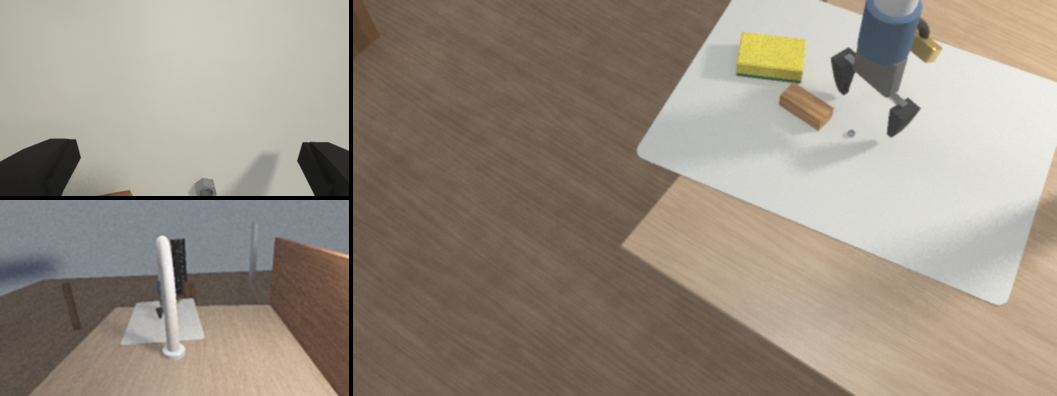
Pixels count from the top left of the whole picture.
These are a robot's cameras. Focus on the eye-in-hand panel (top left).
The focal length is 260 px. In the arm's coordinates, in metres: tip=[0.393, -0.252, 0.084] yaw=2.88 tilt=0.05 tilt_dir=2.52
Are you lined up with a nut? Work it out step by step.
Nut: at (205, 192)
Going straight down, the gripper lands at: (187, 129)
Offset right in the picture ≈ 0.009 m
Offset up in the picture ≈ -0.039 m
Picture right, in the arm's axes = (cos(yaw), sin(yaw)) = (cos(2.88), sin(2.88)) = (-0.966, 0.259)
Picture up, in the arm's axes = (-sin(yaw), cos(yaw)) = (-0.259, -0.966)
Move = offset right × picture right + offset up × picture up = 0.009 × (-0.966, 0.259) + (-0.039) × (-0.259, -0.966) = (0.001, 0.040) m
Goal = tip + move = (0.393, -0.252) + (0.001, 0.040) = (0.394, -0.212) m
Distance to move = √(0.001² + 0.040²) = 0.040 m
Lined up (within 0.02 m)? 0.040 ≥ 0.02, so no
